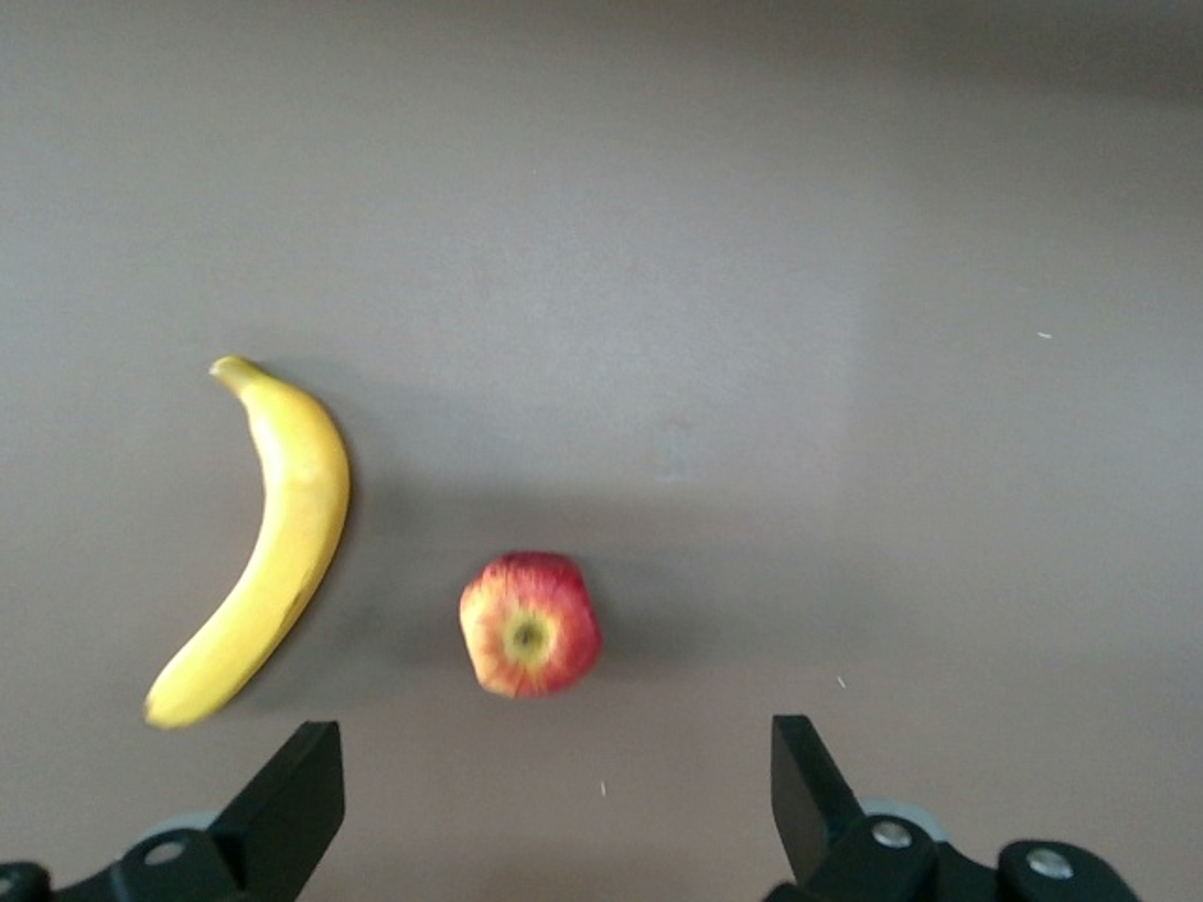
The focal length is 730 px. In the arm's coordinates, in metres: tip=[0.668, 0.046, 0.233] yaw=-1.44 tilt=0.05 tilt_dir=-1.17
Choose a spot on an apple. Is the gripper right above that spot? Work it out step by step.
Apple: at (529, 624)
Going straight down, the gripper lands at: (569, 540)
Gap right in the picture ≈ -0.019 m
Gap up in the picture ≈ -0.030 m
Picture right, in the arm's axes = (cos(yaw), sin(yaw)) = (cos(-1.44), sin(-1.44)) = (0.130, -0.991)
Picture up, in the arm's axes = (-sin(yaw), cos(yaw)) = (0.991, 0.130)
Move = gap right × picture right + gap up × picture up = -0.019 × (0.130, -0.991) + (-0.030) × (0.991, 0.130) = (-0.032, 0.015) m
Goal = tip + move = (0.668, 0.046) + (-0.032, 0.015) = (0.636, 0.061) m
Distance to move = √((-0.032)² + 0.015²) = 0.035 m
Lined up (within 0.02 m)? 0.035 ≥ 0.02, so no
